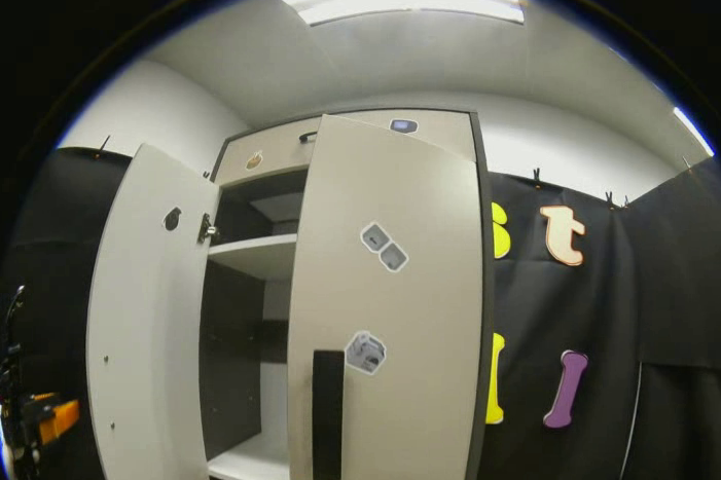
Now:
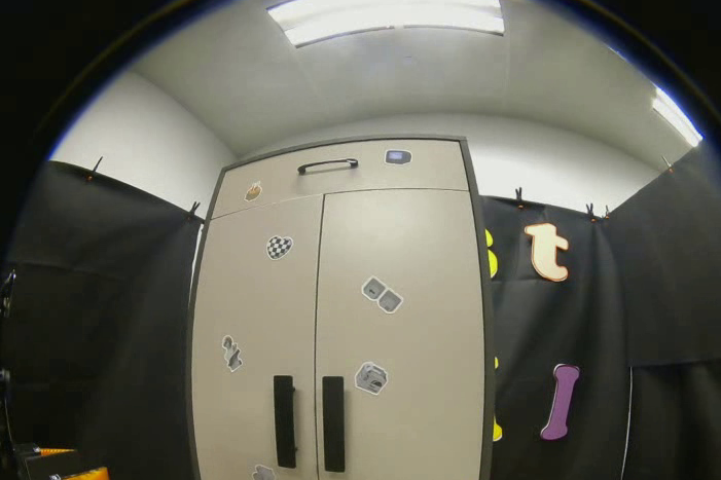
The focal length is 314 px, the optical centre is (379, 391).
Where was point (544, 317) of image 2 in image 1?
[555, 301]
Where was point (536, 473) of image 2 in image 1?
[533, 463]
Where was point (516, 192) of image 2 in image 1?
[534, 173]
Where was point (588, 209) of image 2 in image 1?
[607, 196]
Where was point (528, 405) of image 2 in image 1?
[531, 390]
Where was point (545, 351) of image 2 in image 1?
[554, 336]
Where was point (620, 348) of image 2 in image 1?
[631, 340]
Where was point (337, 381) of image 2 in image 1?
[335, 357]
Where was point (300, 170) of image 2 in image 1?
[302, 138]
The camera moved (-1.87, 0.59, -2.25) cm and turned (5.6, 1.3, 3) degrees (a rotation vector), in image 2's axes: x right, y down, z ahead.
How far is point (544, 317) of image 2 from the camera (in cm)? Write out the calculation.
In image 1: (555, 301)
Lens distortion: too large to triangulate
Estimated depth ≈ 92.7 cm
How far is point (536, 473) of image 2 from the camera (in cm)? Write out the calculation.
In image 1: (533, 463)
Lens distortion: too large to triangulate
Estimated depth ≈ 97.4 cm
